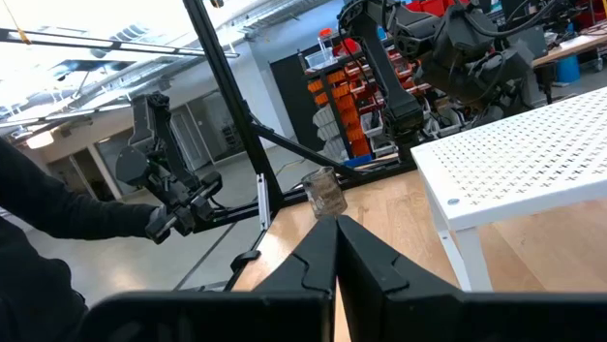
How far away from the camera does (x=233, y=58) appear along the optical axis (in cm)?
475.8

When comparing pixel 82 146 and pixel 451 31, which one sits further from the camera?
pixel 82 146

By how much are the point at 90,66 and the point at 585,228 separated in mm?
5369

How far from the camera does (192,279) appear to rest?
8.177 feet

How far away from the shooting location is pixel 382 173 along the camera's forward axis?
76.6 cm

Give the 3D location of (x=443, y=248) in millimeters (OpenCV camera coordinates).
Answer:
(190, 105, 428)

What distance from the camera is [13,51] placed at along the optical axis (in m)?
3.444

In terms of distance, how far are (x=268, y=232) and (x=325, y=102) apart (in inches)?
89.16

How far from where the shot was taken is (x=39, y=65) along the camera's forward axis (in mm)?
3873

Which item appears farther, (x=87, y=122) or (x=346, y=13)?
(x=87, y=122)

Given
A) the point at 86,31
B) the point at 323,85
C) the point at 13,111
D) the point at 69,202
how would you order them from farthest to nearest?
the point at 13,111, the point at 86,31, the point at 323,85, the point at 69,202

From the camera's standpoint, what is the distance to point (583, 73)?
10.793ft

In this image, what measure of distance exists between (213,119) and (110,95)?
1.571m

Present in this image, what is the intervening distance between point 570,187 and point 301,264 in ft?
0.761

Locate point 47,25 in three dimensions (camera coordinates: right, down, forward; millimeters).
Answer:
(-2747, -1560, 3390)

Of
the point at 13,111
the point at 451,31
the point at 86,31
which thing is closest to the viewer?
the point at 451,31

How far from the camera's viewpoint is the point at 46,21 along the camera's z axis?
3342 millimetres

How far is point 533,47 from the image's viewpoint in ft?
6.326

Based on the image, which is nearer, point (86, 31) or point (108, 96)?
point (86, 31)

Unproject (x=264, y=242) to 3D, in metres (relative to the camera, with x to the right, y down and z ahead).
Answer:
(-0.082, 0.152, 0.669)

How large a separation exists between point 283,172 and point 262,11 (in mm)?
2440

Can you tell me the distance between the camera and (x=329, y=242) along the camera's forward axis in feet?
0.272

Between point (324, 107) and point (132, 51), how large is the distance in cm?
309.5
